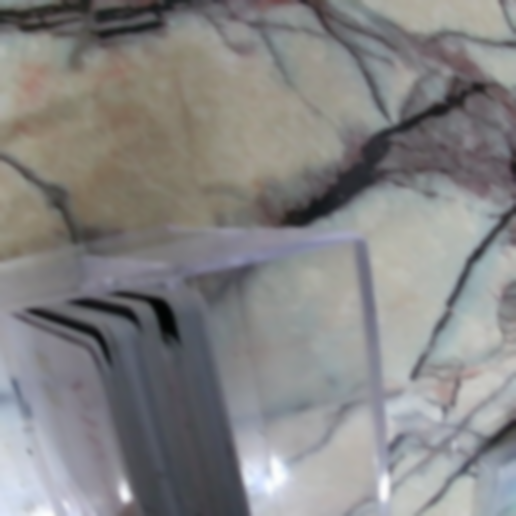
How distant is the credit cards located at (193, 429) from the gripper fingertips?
2.1 cm from the fingertips.

